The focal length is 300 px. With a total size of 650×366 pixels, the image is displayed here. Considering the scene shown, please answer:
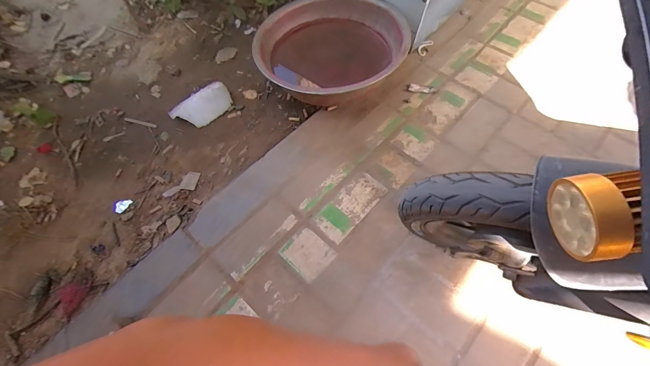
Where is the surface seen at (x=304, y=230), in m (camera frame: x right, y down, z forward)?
(-0.046, 0.106, 0.672)

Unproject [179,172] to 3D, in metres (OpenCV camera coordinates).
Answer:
(-0.379, -0.028, 0.785)

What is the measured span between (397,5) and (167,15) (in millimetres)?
761

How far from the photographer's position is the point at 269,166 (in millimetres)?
754

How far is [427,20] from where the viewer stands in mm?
844

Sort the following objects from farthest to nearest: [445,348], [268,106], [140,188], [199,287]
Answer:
[268,106], [140,188], [199,287], [445,348]

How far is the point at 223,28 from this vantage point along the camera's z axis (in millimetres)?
999

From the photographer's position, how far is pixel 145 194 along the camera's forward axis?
2.515 ft

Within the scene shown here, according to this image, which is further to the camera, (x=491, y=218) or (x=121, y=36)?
(x=121, y=36)

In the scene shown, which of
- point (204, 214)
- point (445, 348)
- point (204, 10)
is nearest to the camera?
point (445, 348)

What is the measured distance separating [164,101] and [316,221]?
0.61m

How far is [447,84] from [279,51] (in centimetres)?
48.6

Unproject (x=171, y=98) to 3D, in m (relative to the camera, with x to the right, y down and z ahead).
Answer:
(-0.458, -0.252, 0.897)

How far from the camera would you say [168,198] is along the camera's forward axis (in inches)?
29.63

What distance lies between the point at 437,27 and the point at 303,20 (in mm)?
438

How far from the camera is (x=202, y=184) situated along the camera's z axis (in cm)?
76.8

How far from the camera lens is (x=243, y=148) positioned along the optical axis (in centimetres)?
81.3

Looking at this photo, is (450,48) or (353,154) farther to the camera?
(450,48)

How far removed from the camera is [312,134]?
0.78 m

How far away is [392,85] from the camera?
84.9 centimetres

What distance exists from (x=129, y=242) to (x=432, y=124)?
0.80 m

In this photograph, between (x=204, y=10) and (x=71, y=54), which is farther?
(x=71, y=54)

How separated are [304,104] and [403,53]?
297 millimetres
